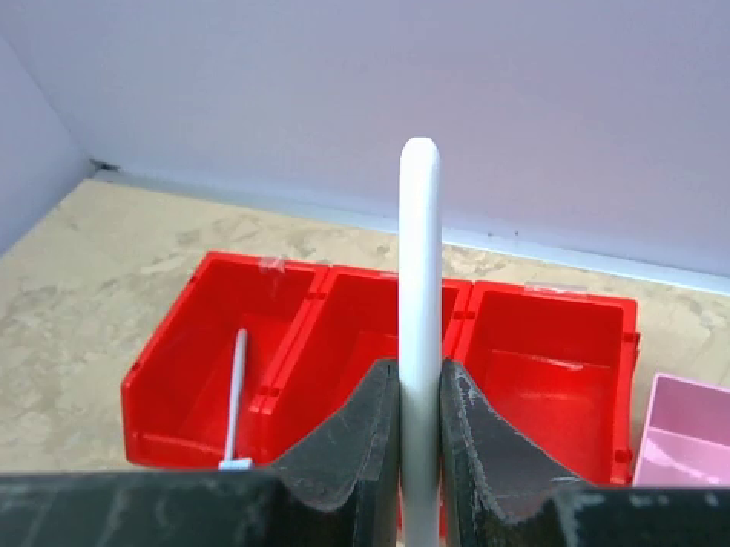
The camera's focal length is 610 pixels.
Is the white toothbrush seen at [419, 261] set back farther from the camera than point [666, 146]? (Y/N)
N
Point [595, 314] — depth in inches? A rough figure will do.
17 in
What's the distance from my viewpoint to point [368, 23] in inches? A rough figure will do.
20 in
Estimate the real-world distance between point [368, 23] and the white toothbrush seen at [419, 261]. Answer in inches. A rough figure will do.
17 in
